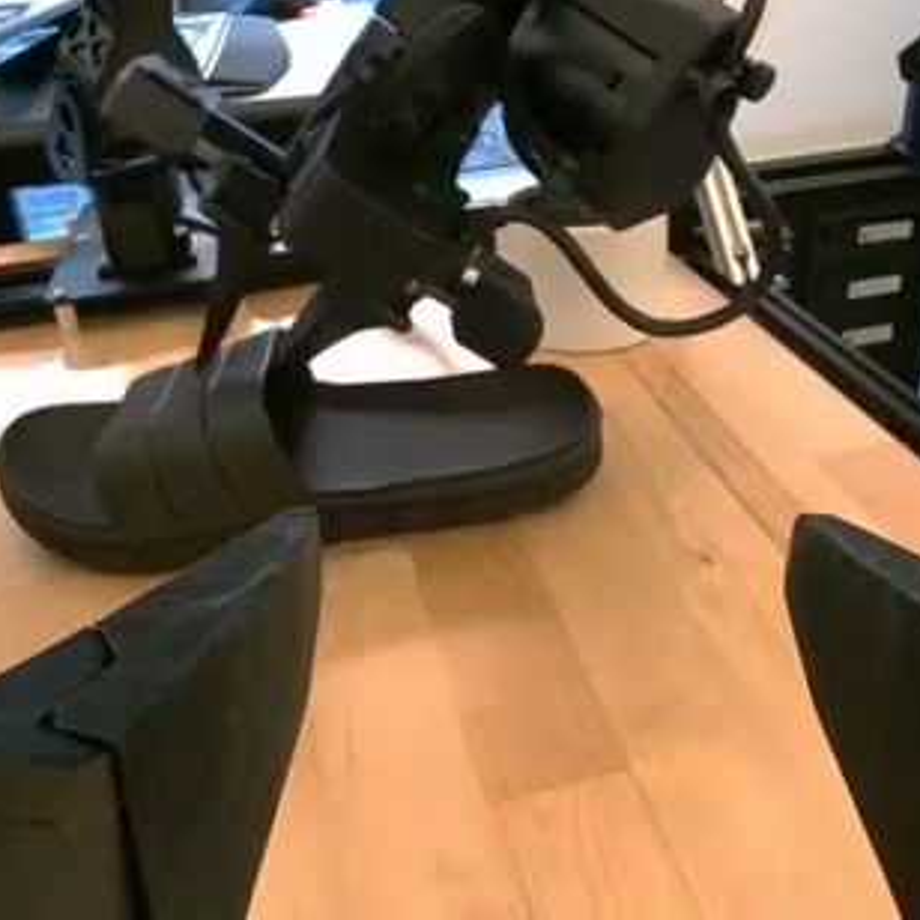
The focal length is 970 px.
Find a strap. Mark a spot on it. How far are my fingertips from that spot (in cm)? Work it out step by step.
Where the fingertips would meet: pixel (558, 561), depth ≈ 11.0 cm
Strap: pixel (198, 473), depth ≈ 37.6 cm
Ahead = object depth - fingertip depth = 37.6 - 11.0 = 26.6 cm
Right of the fingertips ≈ -11.5 cm
Down from the fingertips ≈ 1.2 cm
Distance = sqrt(ahead^2 + right^2 + down^2) = sqrt(26.6^2 + (-11.5)^2 + 1.2^2) = 29.0 cm
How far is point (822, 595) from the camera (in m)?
0.10
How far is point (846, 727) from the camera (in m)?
0.09
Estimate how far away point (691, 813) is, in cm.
28.3
